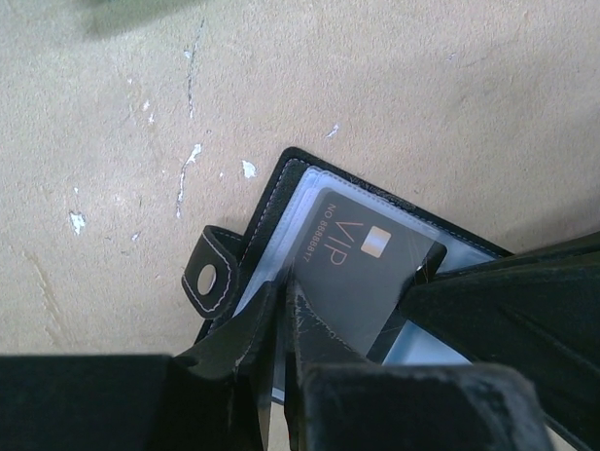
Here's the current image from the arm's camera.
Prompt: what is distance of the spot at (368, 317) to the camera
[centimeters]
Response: 15.7 centimeters.

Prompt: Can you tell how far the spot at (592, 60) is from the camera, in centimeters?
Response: 15.3 centimeters.

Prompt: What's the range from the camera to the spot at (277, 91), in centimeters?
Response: 14.6 centimeters.

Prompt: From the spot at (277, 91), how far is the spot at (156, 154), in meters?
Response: 0.053 meters.

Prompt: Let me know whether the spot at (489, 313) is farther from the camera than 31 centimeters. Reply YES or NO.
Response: NO.

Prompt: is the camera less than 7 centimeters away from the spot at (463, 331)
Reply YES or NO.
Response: NO.

